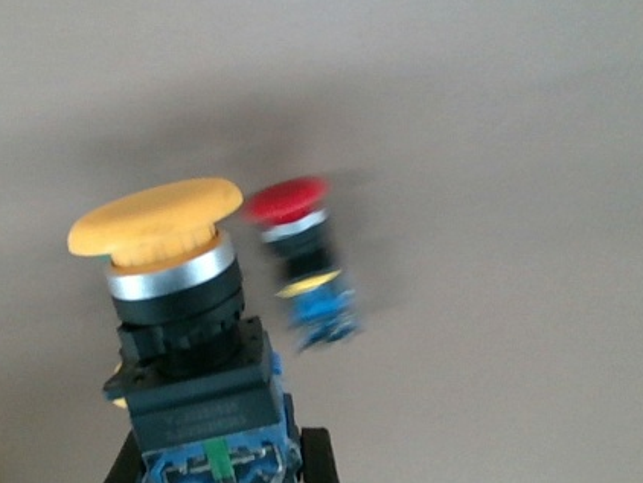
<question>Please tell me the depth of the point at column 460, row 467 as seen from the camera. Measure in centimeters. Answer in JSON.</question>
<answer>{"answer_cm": 36.7}</answer>
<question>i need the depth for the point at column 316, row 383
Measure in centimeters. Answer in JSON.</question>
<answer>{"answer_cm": 34.1}</answer>
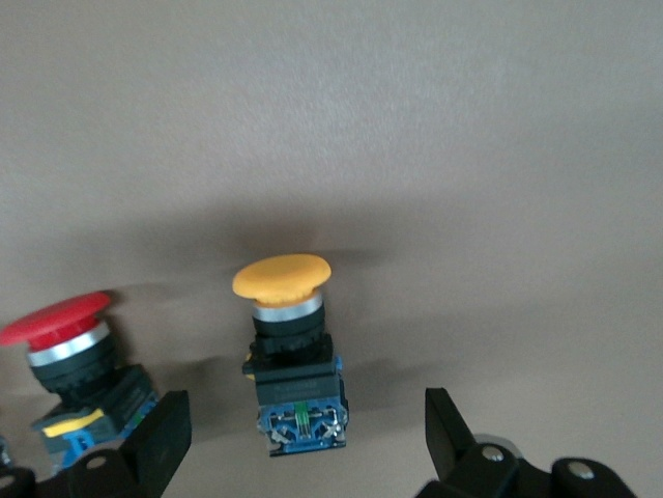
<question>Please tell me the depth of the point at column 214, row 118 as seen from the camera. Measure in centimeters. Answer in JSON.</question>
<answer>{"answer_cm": 16.8}</answer>
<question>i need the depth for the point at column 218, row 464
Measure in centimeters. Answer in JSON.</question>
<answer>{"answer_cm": 19.9}</answer>
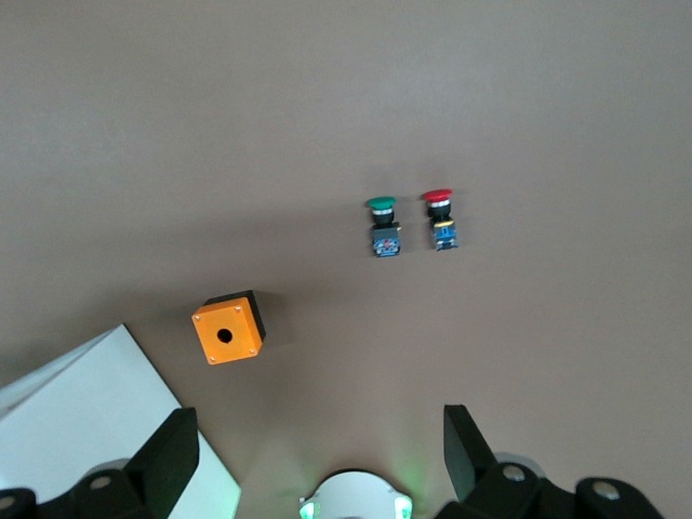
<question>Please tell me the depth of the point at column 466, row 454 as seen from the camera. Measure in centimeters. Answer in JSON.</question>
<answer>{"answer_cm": 11.9}</answer>
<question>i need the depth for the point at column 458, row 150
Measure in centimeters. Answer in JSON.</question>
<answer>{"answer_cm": 56.1}</answer>
